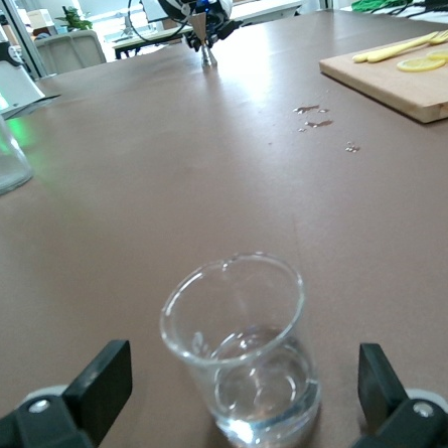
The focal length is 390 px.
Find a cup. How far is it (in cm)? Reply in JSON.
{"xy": [233, 320], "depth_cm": 20.1}
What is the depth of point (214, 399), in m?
0.16
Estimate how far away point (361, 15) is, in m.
1.18
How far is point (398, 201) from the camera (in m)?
0.27
